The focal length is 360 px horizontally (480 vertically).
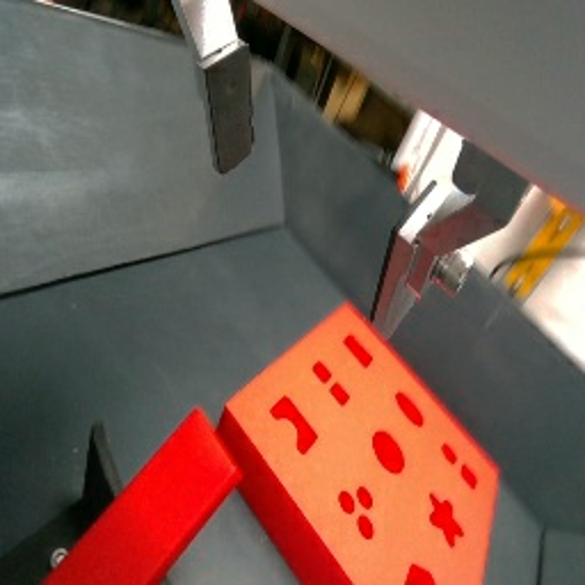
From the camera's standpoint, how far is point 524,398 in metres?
0.457

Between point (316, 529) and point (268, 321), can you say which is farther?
point (268, 321)

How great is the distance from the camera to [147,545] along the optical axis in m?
0.182

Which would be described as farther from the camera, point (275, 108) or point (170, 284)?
point (275, 108)

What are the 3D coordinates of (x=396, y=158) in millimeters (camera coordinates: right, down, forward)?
(182, -165, 584)

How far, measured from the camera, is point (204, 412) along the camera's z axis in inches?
13.59

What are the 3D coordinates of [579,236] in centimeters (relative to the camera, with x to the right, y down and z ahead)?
(38.2, -5.5, 45.9)

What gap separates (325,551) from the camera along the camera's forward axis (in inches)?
10.44

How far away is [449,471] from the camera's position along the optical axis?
1.207 feet

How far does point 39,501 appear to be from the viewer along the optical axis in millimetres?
247

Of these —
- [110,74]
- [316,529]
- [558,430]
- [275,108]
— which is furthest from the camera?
[275,108]

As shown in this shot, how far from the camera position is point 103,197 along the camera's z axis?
1.276ft

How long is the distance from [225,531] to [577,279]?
0.507 meters

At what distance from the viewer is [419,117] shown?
0.558 m

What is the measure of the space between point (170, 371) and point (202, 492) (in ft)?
0.583

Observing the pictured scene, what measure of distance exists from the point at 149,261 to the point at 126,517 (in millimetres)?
285

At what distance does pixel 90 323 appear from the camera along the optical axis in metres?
0.347

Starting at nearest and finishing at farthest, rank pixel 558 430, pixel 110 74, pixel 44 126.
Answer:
1. pixel 44 126
2. pixel 110 74
3. pixel 558 430

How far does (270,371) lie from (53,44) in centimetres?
33.4

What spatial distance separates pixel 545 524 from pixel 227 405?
43.8cm

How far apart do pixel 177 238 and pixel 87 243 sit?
10.8 cm

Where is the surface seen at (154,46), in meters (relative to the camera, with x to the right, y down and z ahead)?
(-0.167, -0.234, 0.449)

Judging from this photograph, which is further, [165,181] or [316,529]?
[165,181]
